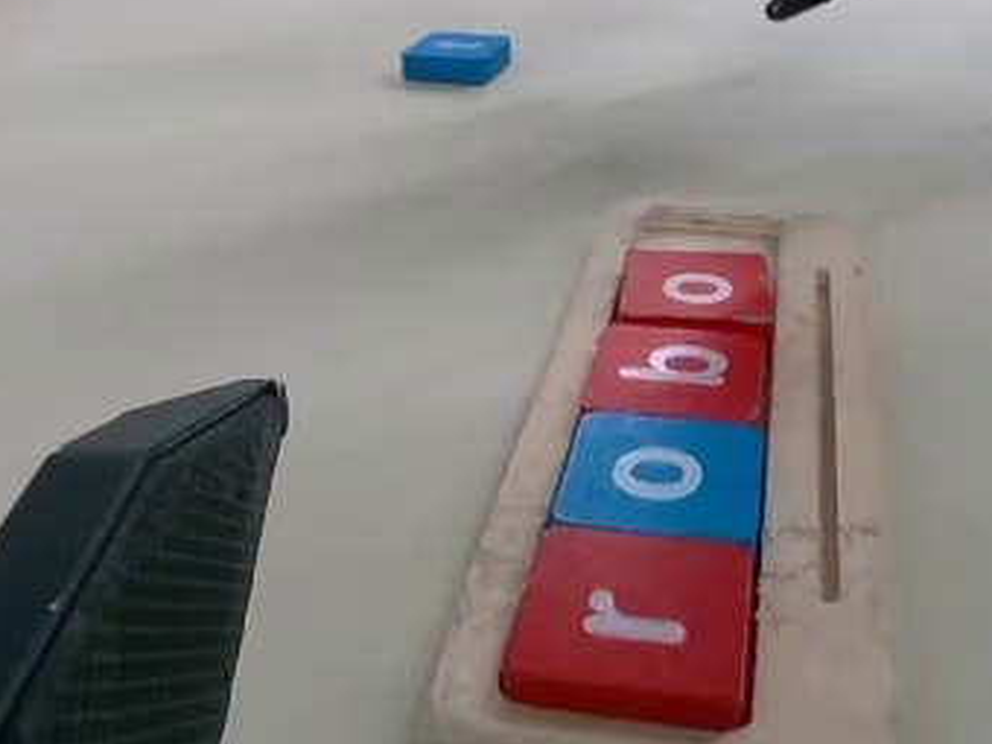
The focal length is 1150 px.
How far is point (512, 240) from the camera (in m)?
0.291
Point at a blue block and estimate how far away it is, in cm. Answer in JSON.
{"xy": [640, 474], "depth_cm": 18.7}
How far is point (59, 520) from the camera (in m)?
0.069
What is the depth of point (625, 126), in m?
0.356
